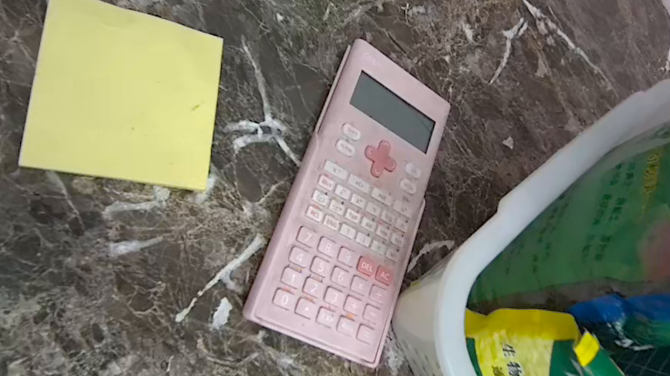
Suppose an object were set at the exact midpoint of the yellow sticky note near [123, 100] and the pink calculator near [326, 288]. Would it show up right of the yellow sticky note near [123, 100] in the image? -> yes
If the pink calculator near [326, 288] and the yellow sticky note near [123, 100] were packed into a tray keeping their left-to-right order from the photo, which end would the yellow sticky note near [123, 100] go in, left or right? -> left
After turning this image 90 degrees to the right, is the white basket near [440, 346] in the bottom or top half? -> bottom
